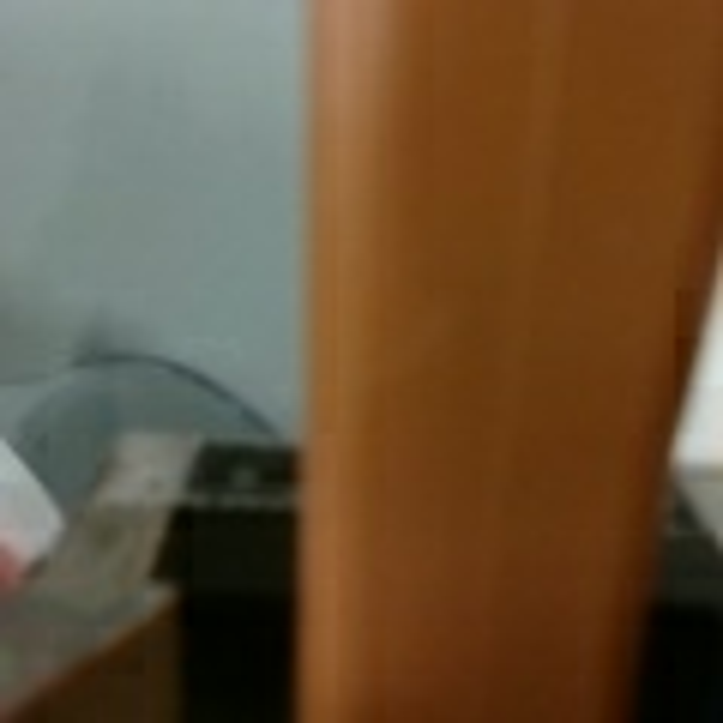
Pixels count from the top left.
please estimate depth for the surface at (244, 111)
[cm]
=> That's 27.3 cm.
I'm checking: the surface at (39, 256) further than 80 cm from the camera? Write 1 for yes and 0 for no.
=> 0
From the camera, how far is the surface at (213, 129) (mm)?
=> The depth is 280 mm.
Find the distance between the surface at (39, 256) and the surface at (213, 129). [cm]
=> Best guess: 9.3 cm.
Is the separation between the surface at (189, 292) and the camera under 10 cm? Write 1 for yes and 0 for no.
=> 0
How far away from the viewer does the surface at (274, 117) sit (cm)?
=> Looks like 26.7 cm.
